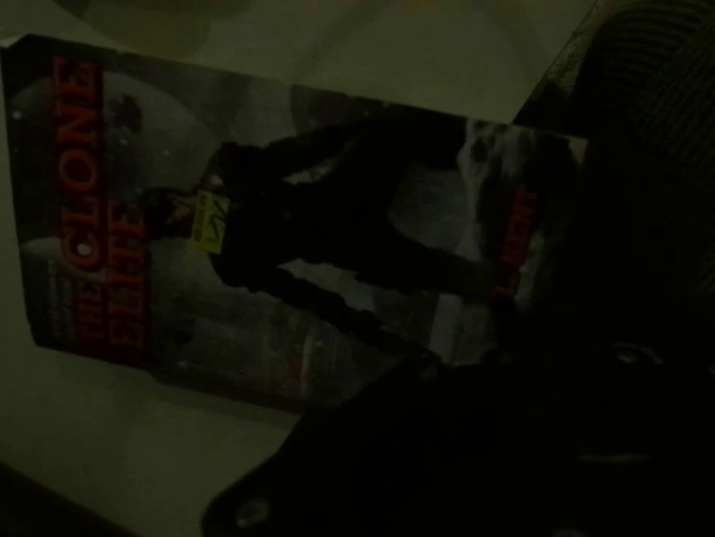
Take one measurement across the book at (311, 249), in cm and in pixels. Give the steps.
Real size ≈ 17.5 cm
Endpoints: (14, 193), (540, 293)
Apparent size = √((540 - 14)² + (293 - 193)²) = 535 px
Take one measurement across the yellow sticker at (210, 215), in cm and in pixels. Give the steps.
Real size ≈ 1.9 cm
Endpoints: (205, 250), (214, 194)
Apparent size = √((214 - 205)² + (250 - 194)²) = 57 px
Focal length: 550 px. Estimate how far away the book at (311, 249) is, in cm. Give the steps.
Distance = focal length · real size / apparent size = 550 · 17.5 / 535 = 18.0 cm
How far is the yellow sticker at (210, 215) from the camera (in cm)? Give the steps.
Distance = focal length · real size / apparent size = 550 · 1.9 / 57 = 18.3 cm
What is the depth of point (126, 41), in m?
0.19
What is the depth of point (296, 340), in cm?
18.5
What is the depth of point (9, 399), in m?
0.24
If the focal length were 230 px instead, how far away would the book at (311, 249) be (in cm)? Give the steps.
Distance = focal length · real size / apparent size = 230 · 17.5 / 535 = 7.5 cm
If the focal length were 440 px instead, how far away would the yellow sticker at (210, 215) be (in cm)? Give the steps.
Distance = focal length · real size / apparent size = 440 · 1.9 / 57 = 14.7 cm
